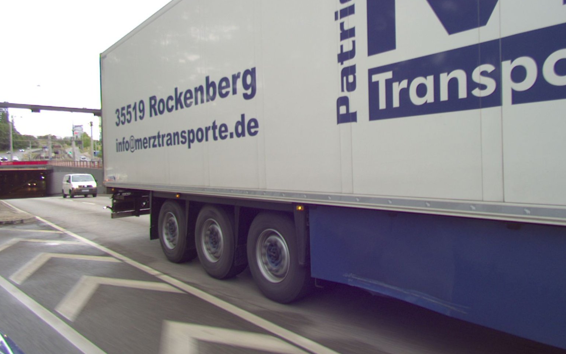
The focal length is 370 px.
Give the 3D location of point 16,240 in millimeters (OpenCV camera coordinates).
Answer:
(-5966, 1364, 8593)

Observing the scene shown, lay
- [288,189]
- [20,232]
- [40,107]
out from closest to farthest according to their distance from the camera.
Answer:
1. [288,189]
2. [20,232]
3. [40,107]

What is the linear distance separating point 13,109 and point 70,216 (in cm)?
1294

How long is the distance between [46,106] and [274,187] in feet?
79.4

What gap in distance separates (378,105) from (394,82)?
21 cm

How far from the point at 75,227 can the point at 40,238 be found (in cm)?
170

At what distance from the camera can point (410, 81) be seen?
8.87 ft

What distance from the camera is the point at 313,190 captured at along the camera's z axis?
11.2 feet

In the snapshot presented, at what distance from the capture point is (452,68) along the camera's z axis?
2453 mm

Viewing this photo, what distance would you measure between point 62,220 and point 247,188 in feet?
35.0

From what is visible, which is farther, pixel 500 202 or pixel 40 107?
pixel 40 107

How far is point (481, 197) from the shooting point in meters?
2.31

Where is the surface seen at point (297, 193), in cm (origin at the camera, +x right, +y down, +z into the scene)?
(14, 15, 362)

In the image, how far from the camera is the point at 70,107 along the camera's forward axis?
23.9m

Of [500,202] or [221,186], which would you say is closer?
[500,202]

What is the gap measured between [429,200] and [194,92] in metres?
3.65

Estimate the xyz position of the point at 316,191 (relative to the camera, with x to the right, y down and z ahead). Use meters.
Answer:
(0.31, 0.13, 3.40)

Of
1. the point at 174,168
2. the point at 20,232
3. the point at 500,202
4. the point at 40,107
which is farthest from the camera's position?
the point at 40,107

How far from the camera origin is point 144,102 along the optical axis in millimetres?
6479

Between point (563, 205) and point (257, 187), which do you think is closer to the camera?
point (563, 205)

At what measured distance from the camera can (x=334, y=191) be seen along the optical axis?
3.21 metres

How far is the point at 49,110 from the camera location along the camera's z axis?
75.8 ft

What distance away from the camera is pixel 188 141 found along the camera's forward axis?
5.31 metres
